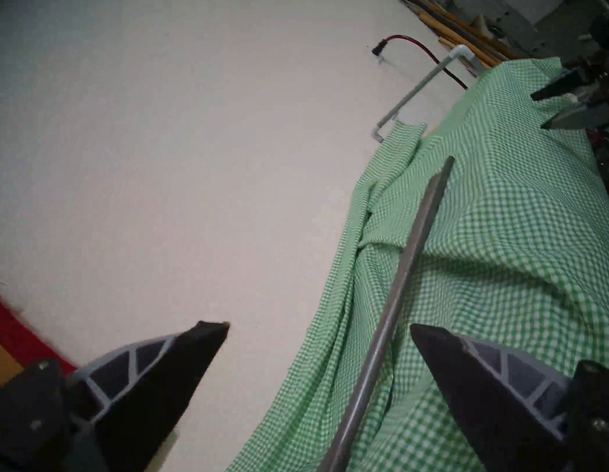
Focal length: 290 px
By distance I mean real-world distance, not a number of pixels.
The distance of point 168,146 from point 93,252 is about 8.4 in.
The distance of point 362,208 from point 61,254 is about 18.9 in.
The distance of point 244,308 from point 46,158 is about 15.1 in.
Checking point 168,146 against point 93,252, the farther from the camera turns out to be point 168,146.
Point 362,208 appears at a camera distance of 20.9 in.
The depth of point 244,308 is 17.0 in.
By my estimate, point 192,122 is 20.3 in from the camera.
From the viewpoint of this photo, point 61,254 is 13.6 in away.
